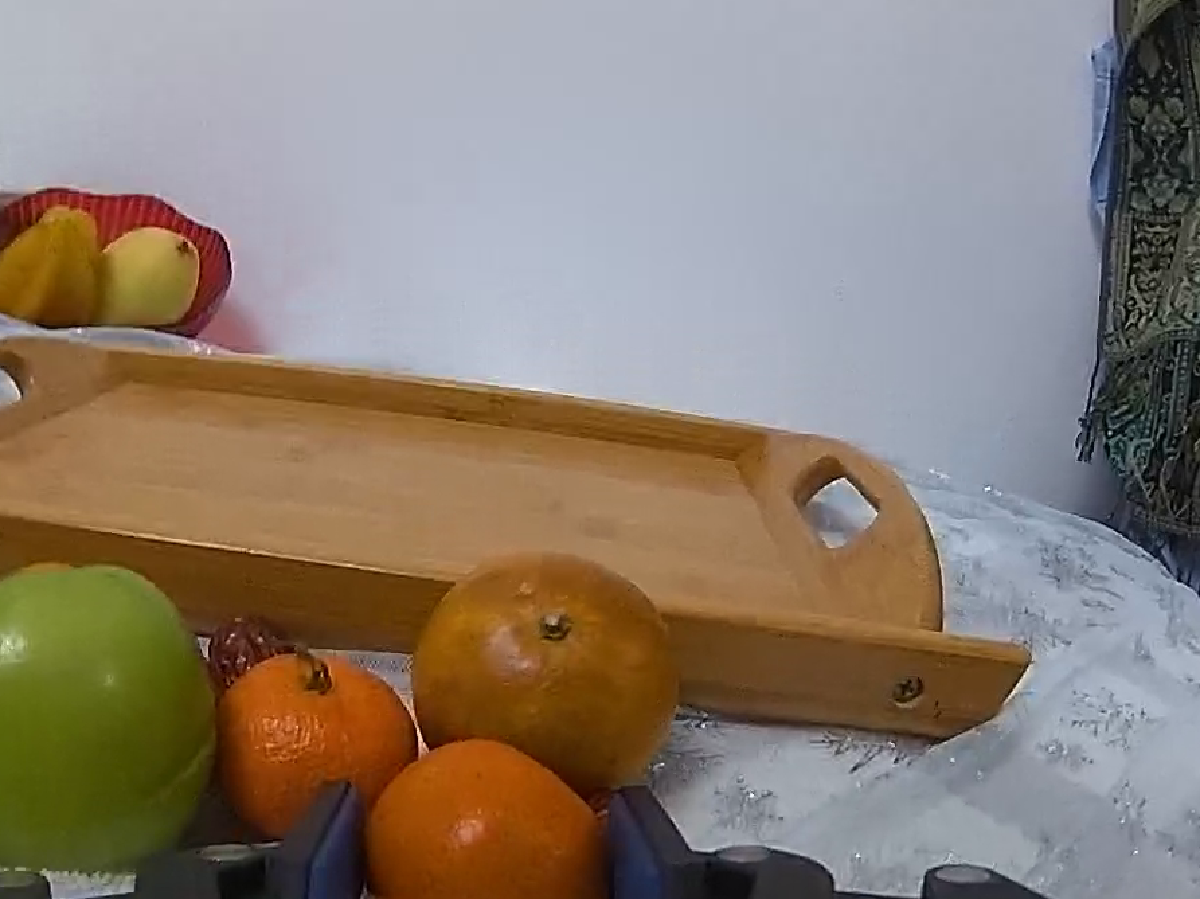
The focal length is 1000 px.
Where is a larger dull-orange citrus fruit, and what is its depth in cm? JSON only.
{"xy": [547, 659], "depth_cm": 18.2}
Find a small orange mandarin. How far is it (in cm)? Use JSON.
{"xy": [487, 853], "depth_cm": 12.8}
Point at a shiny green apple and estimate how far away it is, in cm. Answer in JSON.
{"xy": [57, 719], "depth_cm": 14.5}
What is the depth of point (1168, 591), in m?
0.438
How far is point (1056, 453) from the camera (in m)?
0.762
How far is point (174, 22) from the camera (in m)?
0.754
